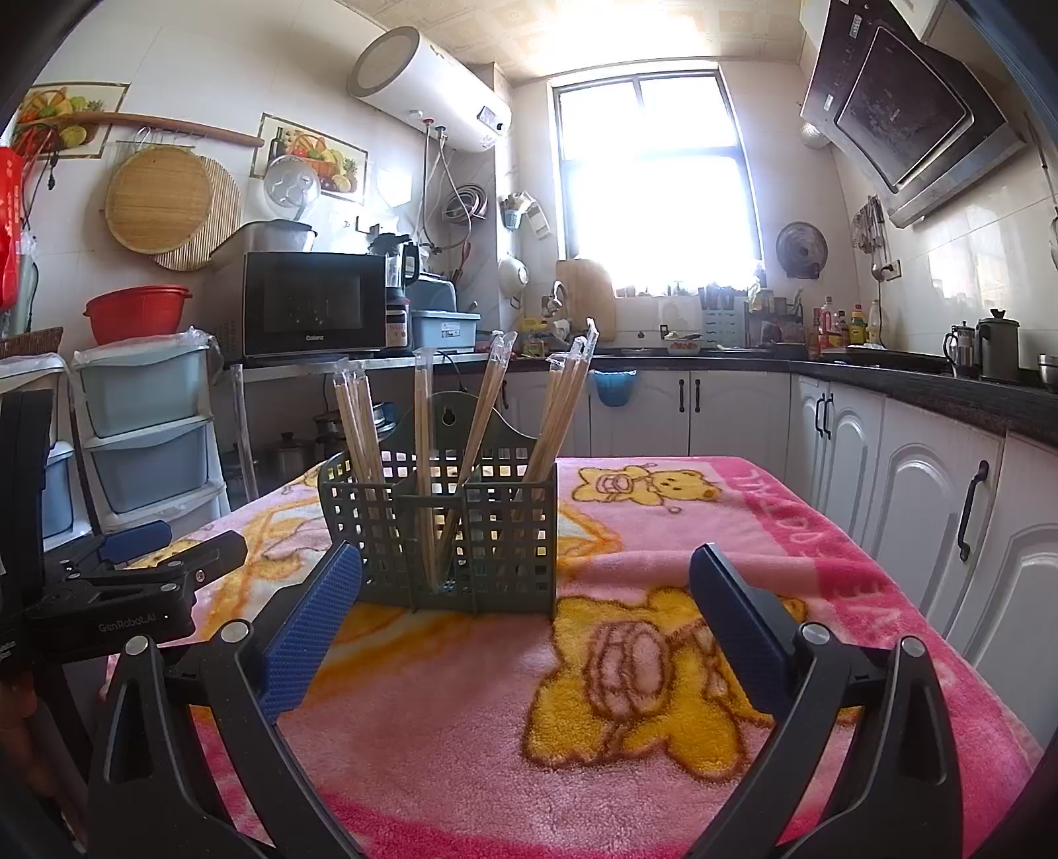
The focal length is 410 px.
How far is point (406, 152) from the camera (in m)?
1.606
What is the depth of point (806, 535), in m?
0.347
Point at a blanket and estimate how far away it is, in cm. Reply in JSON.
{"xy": [604, 729], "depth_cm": 17.0}
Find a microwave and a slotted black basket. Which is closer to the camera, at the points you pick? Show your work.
Microwave: at (273, 305), depth ≈ 79.1 cm
Slotted black basket: at (501, 567), depth ≈ 27.8 cm
Comparison: 27.8 < 79.1
Closer: slotted black basket
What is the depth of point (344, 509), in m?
0.277
